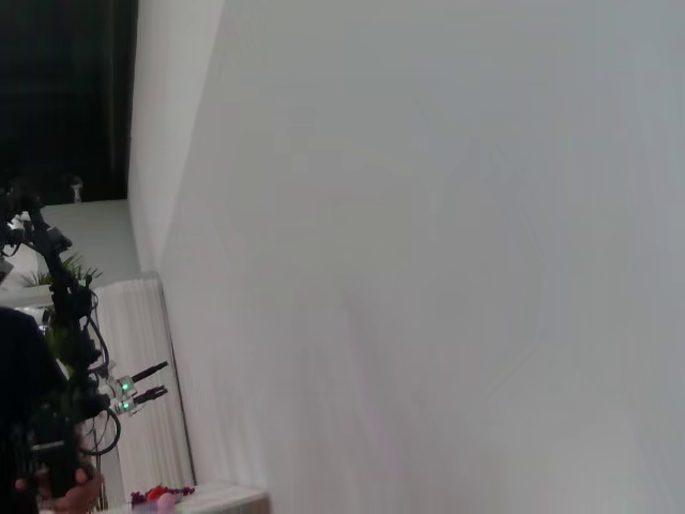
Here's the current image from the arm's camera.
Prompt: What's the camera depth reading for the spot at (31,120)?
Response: Looks like 432.7 cm.

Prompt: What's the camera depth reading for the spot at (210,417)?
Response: Looks like 247.0 cm.

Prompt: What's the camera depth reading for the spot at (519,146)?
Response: Looks like 69.4 cm.

